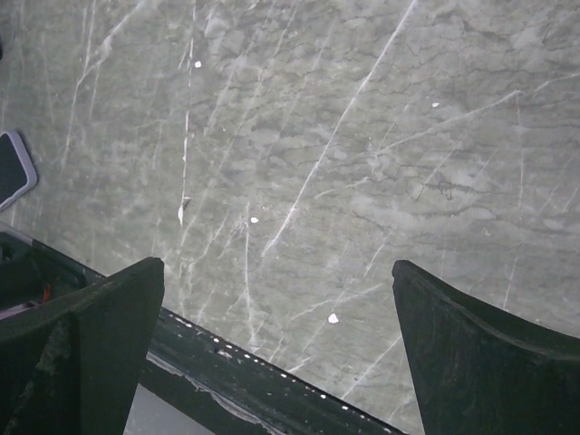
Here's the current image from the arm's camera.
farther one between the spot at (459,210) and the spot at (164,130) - the spot at (164,130)
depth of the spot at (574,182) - 22 centimeters
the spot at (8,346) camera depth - 7 centimeters
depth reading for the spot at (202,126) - 35 centimeters
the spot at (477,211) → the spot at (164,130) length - 28 centimeters
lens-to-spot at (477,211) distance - 25 centimeters
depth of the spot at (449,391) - 9 centimeters
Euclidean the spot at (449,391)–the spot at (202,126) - 31 centimeters
